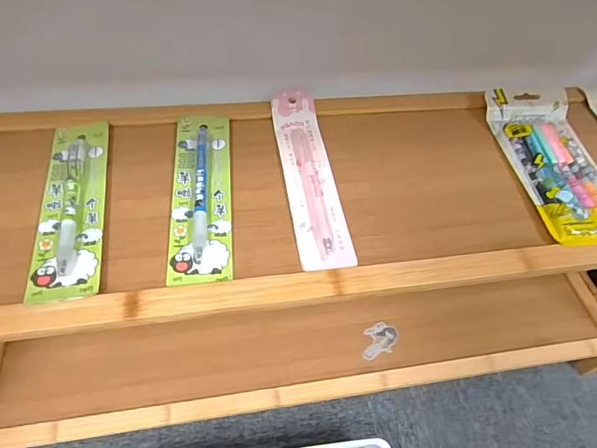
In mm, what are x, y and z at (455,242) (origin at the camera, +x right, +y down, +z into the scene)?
(132, 15, 364)

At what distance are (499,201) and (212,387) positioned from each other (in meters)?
0.396

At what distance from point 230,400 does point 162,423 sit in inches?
3.21

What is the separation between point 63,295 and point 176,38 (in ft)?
1.331

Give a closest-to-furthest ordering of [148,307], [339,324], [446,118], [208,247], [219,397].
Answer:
[148,307]
[208,247]
[446,118]
[219,397]
[339,324]

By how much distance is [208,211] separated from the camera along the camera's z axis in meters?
0.359

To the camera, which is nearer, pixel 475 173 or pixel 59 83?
pixel 475 173

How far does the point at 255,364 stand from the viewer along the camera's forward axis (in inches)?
22.03

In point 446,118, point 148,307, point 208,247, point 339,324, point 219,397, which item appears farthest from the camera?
point 339,324

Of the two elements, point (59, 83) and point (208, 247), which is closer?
point (208, 247)

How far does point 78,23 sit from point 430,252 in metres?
0.452

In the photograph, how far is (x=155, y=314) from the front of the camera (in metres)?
0.304

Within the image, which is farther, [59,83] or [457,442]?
[457,442]

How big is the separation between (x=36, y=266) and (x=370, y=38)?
737 millimetres

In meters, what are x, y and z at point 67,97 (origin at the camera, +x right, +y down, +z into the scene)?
(-0.266, -0.145, 0.498)

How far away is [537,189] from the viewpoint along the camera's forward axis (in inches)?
15.51

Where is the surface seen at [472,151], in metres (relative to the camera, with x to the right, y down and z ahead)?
(0.178, -0.074, 0.442)

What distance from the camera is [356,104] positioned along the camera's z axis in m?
0.474

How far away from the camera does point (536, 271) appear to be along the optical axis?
0.343m

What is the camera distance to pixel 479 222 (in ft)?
1.248

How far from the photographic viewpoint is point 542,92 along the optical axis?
462 millimetres

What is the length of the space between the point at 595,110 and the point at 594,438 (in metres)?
0.478

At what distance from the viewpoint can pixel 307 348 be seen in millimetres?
582
